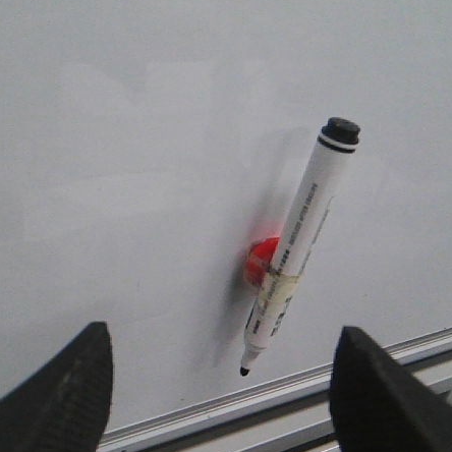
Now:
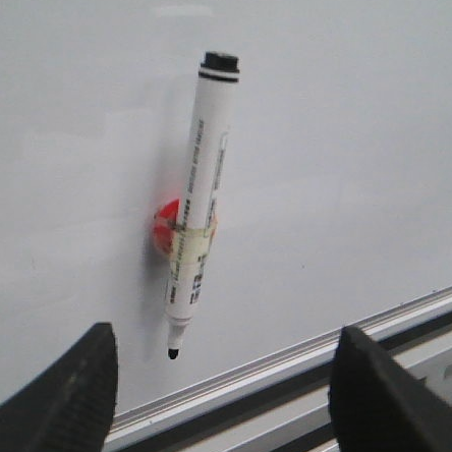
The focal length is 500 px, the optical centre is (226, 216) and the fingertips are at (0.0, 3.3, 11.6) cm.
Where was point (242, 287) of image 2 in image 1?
[308, 312]
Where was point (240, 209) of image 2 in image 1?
[322, 247]
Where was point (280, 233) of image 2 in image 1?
[352, 268]
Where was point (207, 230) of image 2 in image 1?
[299, 277]
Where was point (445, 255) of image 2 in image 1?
out of view
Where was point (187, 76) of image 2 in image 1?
[304, 130]
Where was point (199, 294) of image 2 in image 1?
[279, 327]
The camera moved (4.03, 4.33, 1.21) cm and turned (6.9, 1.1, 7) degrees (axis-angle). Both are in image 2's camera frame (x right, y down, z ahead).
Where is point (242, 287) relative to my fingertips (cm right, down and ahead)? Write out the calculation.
In image 1: (308, 312)
Lens distortion: small
Without the rotation = (308, 312) rotated by (-6.9, -1.1, -7) degrees = (316, 365)
Parallax in y = 365 - 287 = 78 px
Pixels from centre = 365 - 216 = 149 px
Depth = (focal length * move down - pixels from centre * move ahead) / parallax = (500 * 4.33 - 149 * 1.21) / 78 = (2165 - 180.29) / 78 = 1984.71 / 78 = 25.4 cm
Right of the camera = (x - centre x) * depth / focal length = (242 - 226) * 25.4 / 500 = 0.8 cm
Down from the camera = (y - centre y) * depth / focal length = (287 - 216) * 25.4 / 500 = 3.6 cm
From the fingertips = (right, down, depth) - fingertips = (0.8, 3.6, 25.4) - (0.0, 3.3, 11.6) = (0.8, 0.3, 13.8) cm
Is that point where the fingertips would close? no
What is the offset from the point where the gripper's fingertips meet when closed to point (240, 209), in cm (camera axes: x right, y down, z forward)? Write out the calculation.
In image 1: (322, 247)
Lens distortion: small
Without the rotation = (322, 247) rotated by (-6.9, -1.1, -7) degrees = (320, 296)
Parallax in y = 296 - 209 = 87 px
Pixels from centre = 296 - 216 = 80 px
Depth = (focal length * move down - pixels from centre * move ahead) / parallax = (500 * 4.33 - 80 * 1.21) / 87 = (2165 - 96.8) / 87 = 2068.2 / 87 = 23.8 cm
Right of the camera = (x - centre x) * depth / focal length = (240 - 226) * 23.8 / 500 = 0.7 cm
Down from the camera = (y - centre y) * depth / focal length = (209 - 216) * 23.8 / 500 = -0.3 cm
From the fingertips = (right, down, depth) - fingertips = (0.7, -0.3, 23.8) - (0.0, 3.3, 11.6) = (0.7, -3.6, 12.2) cm
Is that point where the fingertips would close? no
